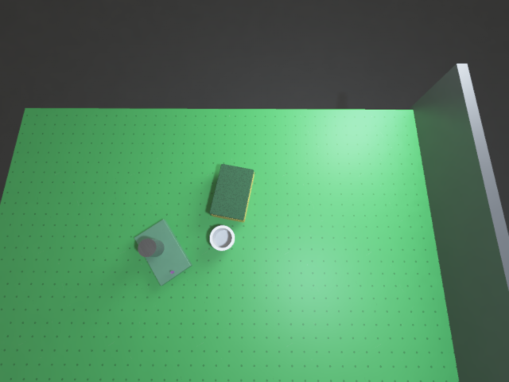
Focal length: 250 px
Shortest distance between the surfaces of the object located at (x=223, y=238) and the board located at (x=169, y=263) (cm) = 6
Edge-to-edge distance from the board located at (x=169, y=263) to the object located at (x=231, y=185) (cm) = 9
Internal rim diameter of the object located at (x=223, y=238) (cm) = 4
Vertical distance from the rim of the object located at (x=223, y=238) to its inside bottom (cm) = 3
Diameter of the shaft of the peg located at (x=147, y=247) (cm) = 3
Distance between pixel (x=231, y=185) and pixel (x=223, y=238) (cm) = 12
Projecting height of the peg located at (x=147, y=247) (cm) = 4
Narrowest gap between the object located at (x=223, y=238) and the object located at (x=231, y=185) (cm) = 2
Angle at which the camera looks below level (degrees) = 76
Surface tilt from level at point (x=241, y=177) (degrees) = 0
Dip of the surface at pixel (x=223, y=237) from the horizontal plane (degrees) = 0
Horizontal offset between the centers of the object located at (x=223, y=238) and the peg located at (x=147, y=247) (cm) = 14
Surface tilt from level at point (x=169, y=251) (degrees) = 0
